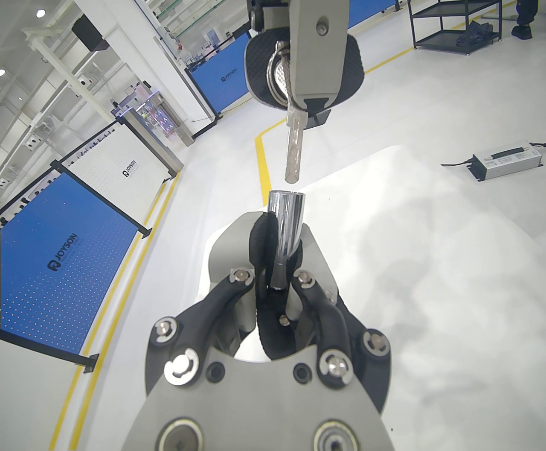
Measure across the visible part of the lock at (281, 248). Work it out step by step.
Actual size ≈ 5.5 cm
Endpoints: (278, 289), (287, 191)
Size in the image = sqrt((287 - 278)^2 + (289 - 191)^2) = 98 px
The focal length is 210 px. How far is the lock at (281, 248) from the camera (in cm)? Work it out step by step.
Depth = focal length * actual size / size in the image = 210 * 5.5 / 98 = 11.8 cm
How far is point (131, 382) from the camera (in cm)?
123.7
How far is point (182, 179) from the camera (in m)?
3.41
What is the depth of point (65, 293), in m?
1.60
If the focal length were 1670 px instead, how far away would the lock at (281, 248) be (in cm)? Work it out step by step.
Depth = focal length * actual size / size in the image = 1670 * 5.5 / 98 = 93.7 cm
